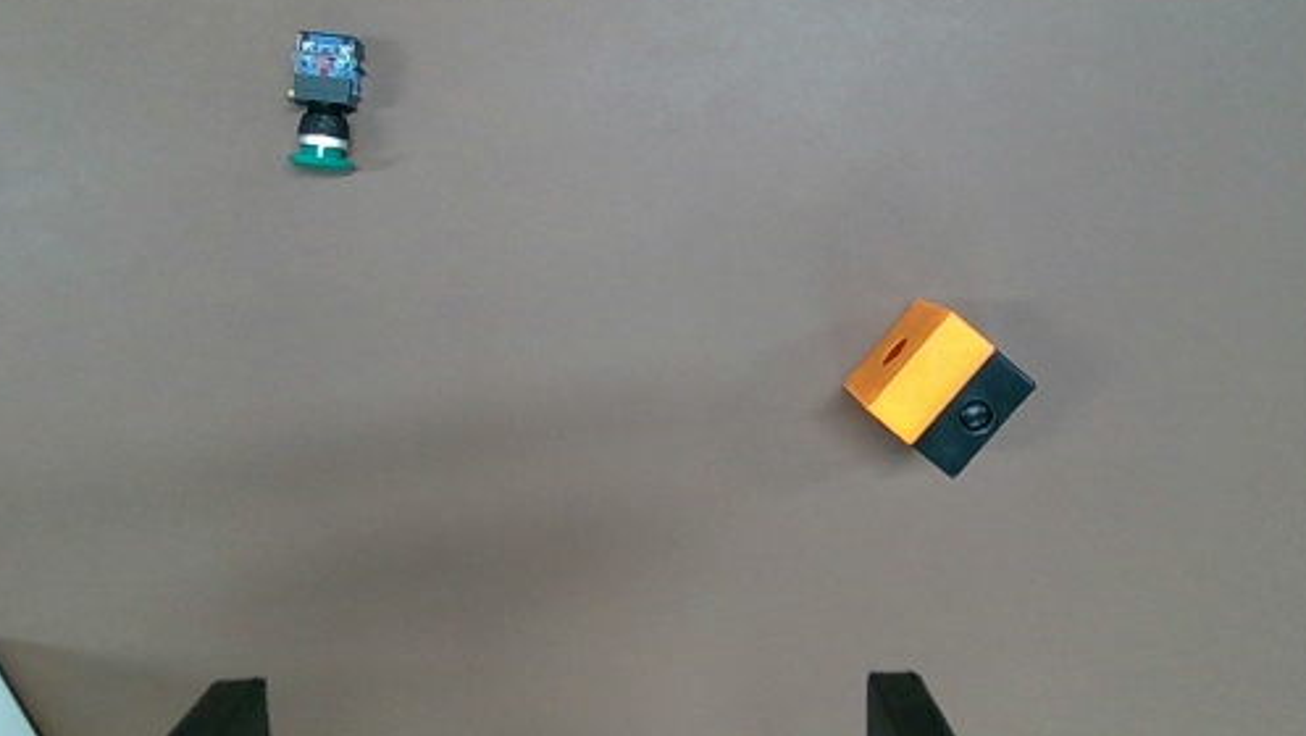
For a two-finger grasp, how wide is the orange block at 931,350? Roughly is fine.
=> 0.07 m
Work out how far the orange block at 931,350 is from the camera's viewpoint. Roughly is fine.
=> 0.56 m
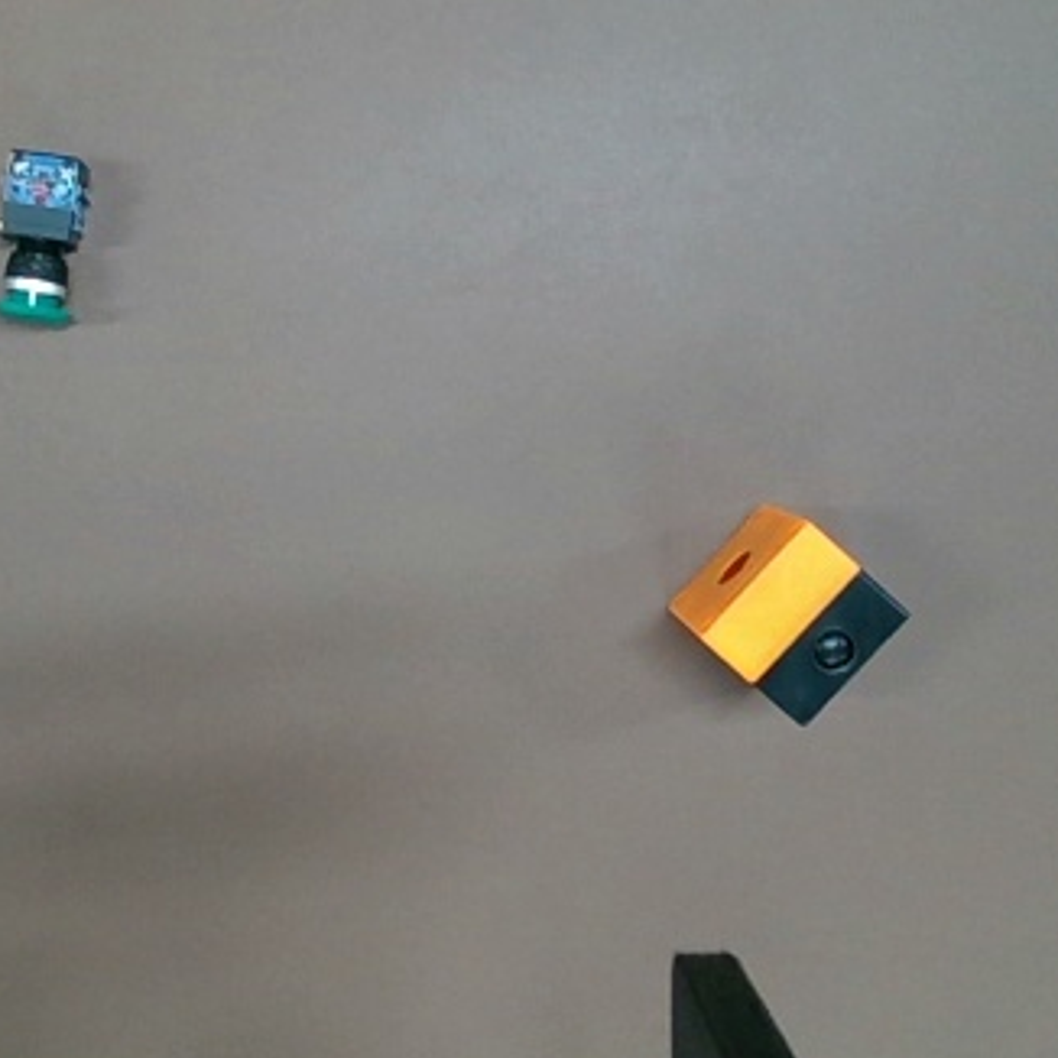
Work out how far the orange block at 780,566 is from the camera's viewpoint. Roughly is fine.
=> 0.56 m
